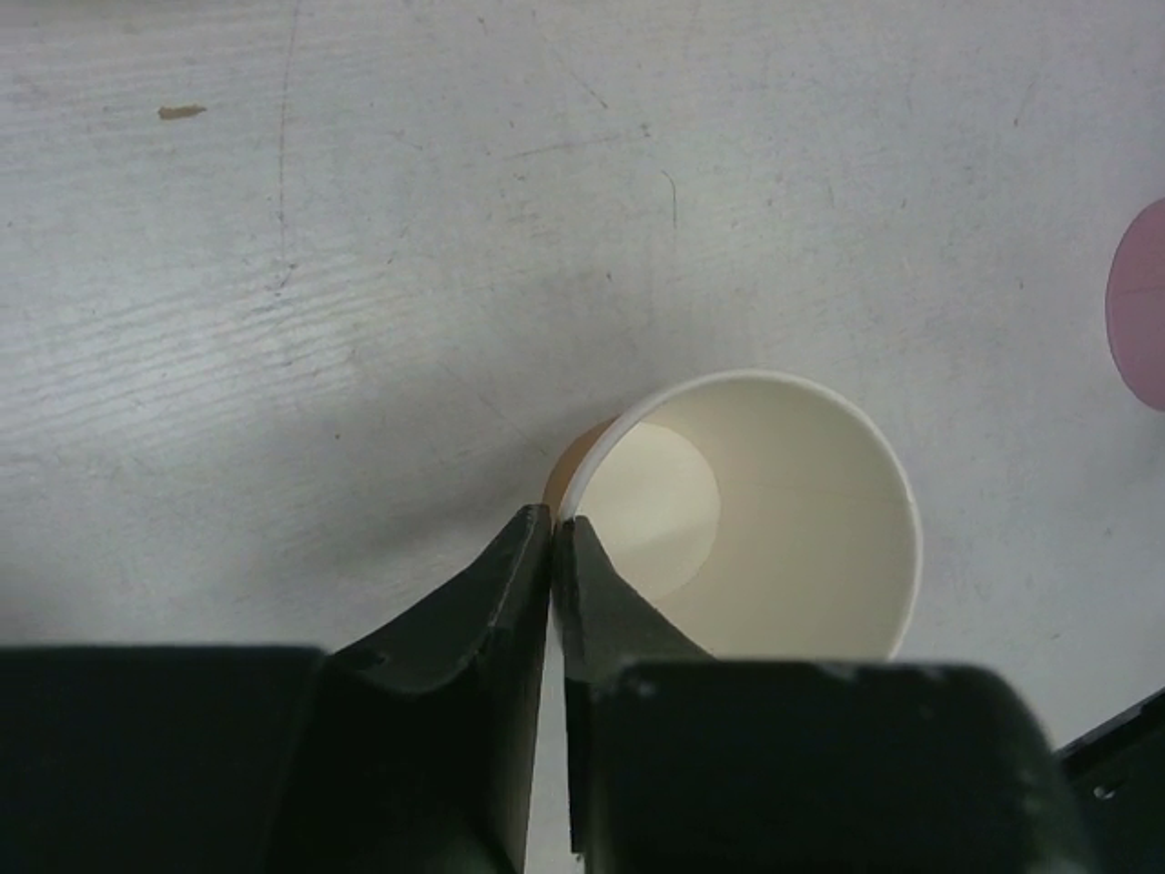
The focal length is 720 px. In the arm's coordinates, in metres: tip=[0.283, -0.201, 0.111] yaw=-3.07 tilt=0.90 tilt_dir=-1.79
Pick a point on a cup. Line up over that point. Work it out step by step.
Cup: at (741, 496)
Where the gripper would land: (469, 485)
Error right in the image ≈ 0.074 m
Error up in the image ≈ 0.000 m
Image right, in the arm's axes = (cos(yaw), sin(yaw)) = (cos(-3.07), sin(-3.07)) = (-0.997, -0.072)
Image up, in the arm's axes = (-sin(yaw), cos(yaw)) = (0.072, -0.997)
Move = error right × image right + error up × image up = 0.074 × (-0.997, -0.072) + 0.000 × (0.072, -0.997) = (-0.074, -0.005) m
Target = tip + move = (0.283, -0.201) + (-0.074, -0.005) = (0.209, -0.206) m
Length of the move = √((-0.074)² + (-0.005)²) = 0.074 m
Lined up before moving (within 0.02 m)? 0.074 ≥ 0.02, so no
